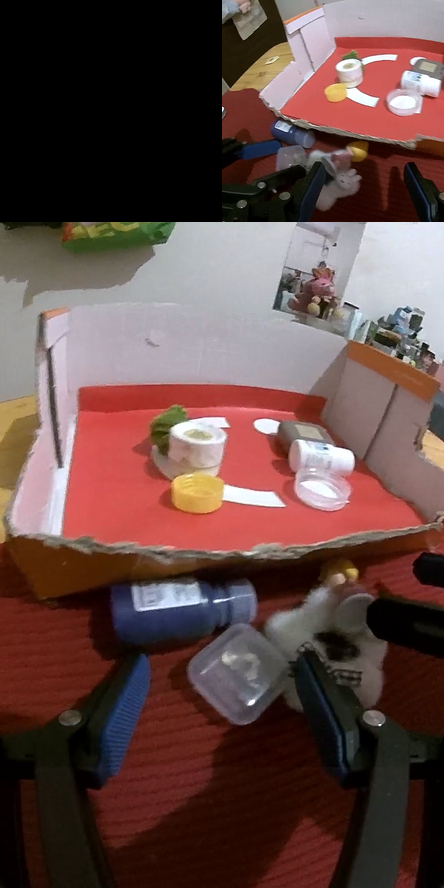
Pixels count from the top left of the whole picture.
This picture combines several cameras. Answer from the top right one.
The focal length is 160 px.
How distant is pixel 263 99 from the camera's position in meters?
0.201

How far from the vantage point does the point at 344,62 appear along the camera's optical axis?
8.80 inches

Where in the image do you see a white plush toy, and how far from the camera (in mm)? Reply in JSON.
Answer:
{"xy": [344, 186], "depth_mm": 126}

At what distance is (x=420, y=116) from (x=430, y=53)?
155mm

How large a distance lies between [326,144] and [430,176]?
0.384ft

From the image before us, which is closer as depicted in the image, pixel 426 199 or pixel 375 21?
pixel 426 199

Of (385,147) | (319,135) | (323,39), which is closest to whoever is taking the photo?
(385,147)

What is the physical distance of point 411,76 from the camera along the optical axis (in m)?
0.170

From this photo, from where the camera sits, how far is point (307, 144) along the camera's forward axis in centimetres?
17.0

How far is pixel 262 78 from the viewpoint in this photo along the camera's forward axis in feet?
1.238

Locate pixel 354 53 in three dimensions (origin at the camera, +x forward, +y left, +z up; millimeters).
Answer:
(231, -30, 90)

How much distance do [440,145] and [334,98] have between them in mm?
144

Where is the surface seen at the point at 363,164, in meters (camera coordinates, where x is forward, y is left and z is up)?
(0.145, -0.029, -0.053)

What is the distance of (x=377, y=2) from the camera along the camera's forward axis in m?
0.219

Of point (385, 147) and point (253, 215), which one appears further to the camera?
point (385, 147)

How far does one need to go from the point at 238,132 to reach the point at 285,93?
0.122m

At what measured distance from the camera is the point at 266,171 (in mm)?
178

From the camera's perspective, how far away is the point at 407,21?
21.6 cm
